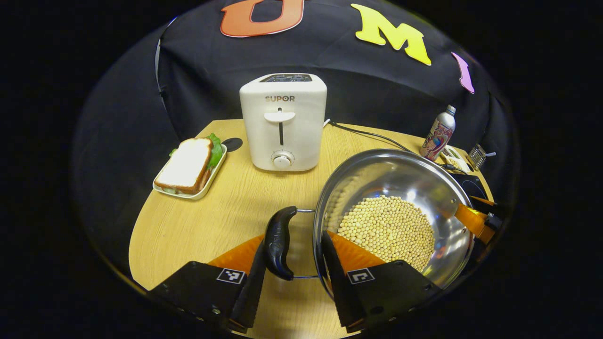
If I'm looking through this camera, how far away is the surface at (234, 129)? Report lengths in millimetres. 350 millimetres
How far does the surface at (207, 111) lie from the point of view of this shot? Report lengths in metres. 0.431 metres
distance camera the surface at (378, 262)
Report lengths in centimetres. 7.6 centimetres
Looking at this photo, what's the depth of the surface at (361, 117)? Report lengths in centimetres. 46.4 centimetres
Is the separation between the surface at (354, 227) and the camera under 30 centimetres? Yes
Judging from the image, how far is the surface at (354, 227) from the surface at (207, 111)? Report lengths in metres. 0.583 metres
